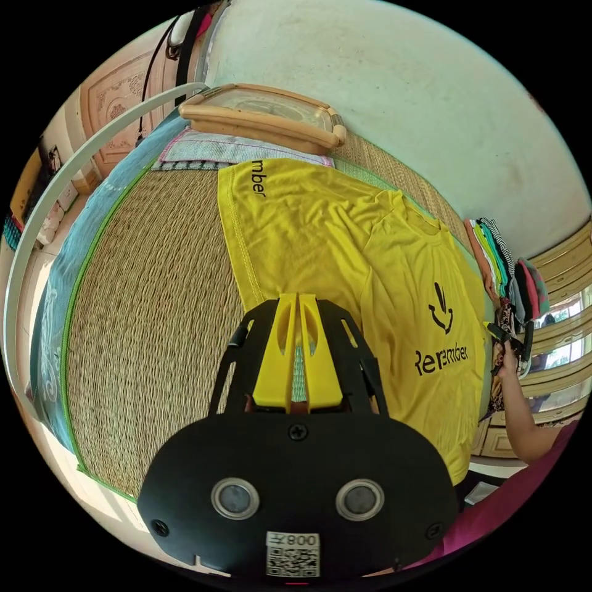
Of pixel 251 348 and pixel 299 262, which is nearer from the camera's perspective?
pixel 251 348

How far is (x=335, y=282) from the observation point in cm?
24.9

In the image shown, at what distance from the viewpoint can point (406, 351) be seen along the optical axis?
26.7 centimetres

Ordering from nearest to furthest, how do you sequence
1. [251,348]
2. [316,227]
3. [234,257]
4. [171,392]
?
[251,348]
[171,392]
[234,257]
[316,227]

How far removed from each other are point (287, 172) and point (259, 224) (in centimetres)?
12.1

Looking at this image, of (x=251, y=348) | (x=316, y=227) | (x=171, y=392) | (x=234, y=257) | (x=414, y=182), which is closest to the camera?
(x=251, y=348)

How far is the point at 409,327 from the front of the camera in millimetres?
284

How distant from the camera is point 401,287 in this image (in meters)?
0.300

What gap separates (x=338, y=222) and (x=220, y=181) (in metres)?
0.215

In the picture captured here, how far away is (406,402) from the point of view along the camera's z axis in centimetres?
23.8

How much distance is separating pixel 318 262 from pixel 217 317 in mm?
158

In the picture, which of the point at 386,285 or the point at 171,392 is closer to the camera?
the point at 171,392

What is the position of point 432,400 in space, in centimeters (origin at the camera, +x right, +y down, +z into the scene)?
(28.0, 20.6, 26.0)

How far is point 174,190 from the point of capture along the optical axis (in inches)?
8.01

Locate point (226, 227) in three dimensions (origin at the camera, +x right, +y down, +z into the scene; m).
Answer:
(-0.102, -0.104, 0.221)

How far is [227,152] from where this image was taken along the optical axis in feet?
0.754

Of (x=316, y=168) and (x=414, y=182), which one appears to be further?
(x=414, y=182)

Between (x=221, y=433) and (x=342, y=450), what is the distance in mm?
40

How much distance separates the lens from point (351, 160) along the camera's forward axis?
1.254ft

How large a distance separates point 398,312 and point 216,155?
16.88 inches

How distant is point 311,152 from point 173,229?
0.325 meters

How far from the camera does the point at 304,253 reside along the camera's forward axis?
24.8 cm

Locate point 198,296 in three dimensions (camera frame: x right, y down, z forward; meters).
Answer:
(-0.121, -0.006, 0.191)
